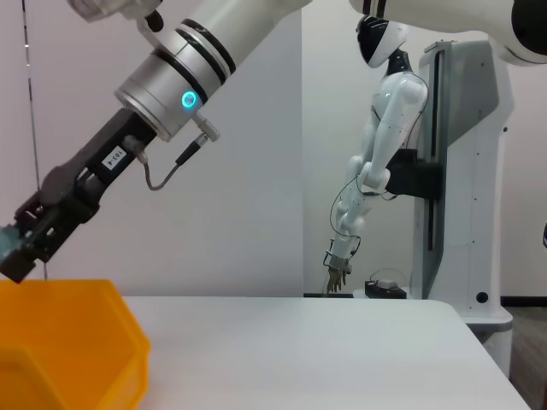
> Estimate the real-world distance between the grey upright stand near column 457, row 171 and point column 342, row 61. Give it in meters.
0.69 meters
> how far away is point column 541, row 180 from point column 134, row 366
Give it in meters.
2.70 meters
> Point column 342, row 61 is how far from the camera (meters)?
2.23 meters
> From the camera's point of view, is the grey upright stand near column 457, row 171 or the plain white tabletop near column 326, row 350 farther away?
The grey upright stand
